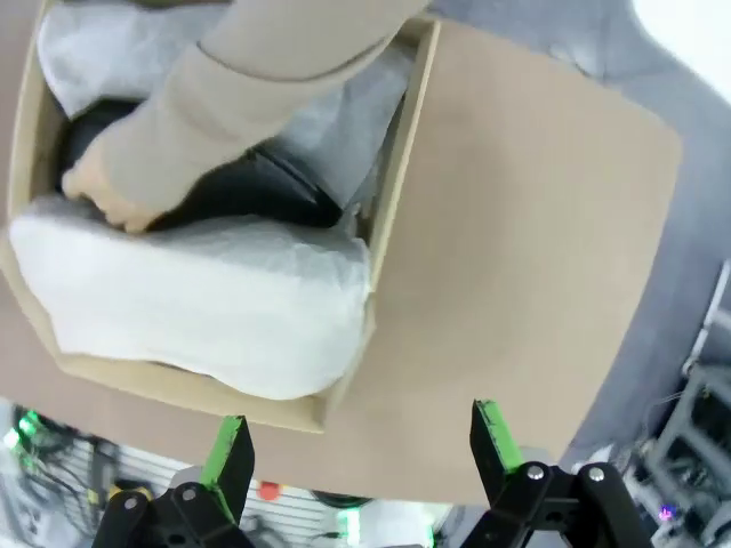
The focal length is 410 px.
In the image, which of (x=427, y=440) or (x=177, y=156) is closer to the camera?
(x=177, y=156)

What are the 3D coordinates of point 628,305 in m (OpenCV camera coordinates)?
(0.351, 0.027, 0.475)

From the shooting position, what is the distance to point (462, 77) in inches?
14.80

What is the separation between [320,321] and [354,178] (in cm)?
12.5

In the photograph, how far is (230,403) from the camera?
0.442m

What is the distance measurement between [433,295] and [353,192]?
15.5cm

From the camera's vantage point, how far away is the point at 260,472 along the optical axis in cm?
51.4

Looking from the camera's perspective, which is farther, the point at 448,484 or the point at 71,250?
the point at 448,484

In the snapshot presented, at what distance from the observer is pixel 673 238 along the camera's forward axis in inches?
54.94

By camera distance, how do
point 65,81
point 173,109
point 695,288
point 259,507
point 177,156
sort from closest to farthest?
1. point 173,109
2. point 177,156
3. point 65,81
4. point 259,507
5. point 695,288

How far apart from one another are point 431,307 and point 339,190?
0.175 metres

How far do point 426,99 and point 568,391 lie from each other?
1.353 feet

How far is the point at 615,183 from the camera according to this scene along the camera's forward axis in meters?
0.422

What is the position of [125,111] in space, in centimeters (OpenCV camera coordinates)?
(-21.3, -15.5, 30.5)

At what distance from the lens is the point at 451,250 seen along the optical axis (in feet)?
1.423

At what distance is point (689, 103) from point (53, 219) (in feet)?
6.543

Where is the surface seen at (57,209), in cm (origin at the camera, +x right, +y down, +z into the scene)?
(-26.7, -6.6, 28.8)

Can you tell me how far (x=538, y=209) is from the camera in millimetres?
426

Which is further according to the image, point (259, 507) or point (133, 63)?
point (259, 507)

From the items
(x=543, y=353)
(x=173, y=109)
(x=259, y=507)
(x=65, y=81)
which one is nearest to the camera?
(x=173, y=109)

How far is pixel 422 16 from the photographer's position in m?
0.253

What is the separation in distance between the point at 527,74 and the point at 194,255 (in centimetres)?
37.0

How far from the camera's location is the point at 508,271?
446 mm
